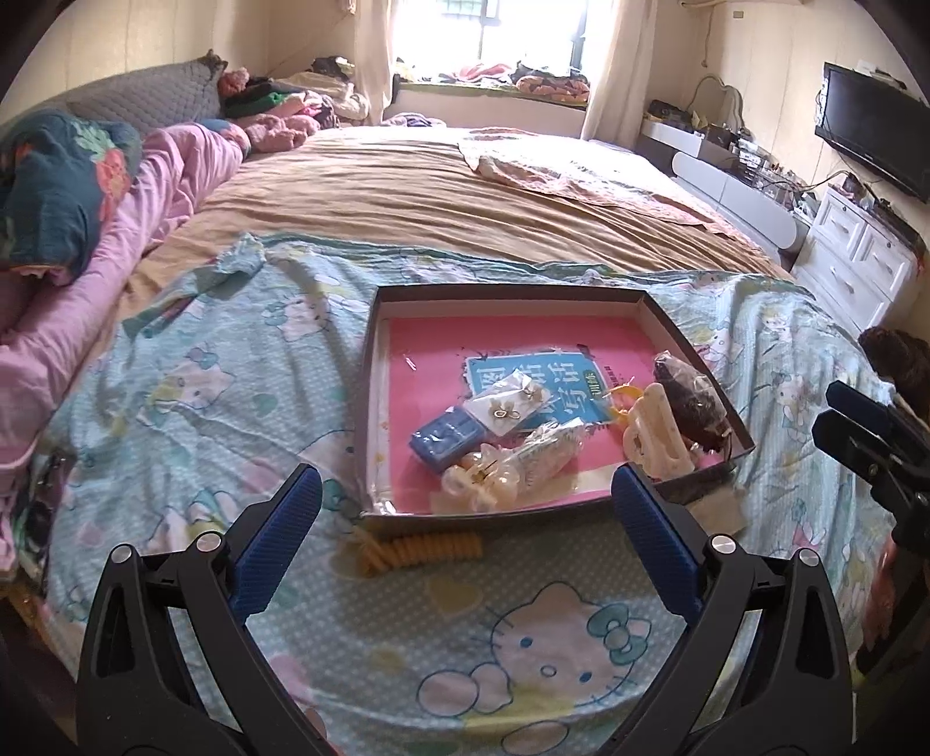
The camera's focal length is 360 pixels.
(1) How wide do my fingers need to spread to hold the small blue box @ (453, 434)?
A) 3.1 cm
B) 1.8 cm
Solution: A
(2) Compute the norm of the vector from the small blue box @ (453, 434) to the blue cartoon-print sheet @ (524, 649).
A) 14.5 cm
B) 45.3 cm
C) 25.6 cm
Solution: A
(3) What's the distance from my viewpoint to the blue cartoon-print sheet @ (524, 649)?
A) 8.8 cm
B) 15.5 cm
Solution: B
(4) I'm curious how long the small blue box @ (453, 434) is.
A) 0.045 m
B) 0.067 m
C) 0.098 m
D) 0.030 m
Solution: A
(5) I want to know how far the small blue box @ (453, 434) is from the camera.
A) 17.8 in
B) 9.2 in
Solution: B
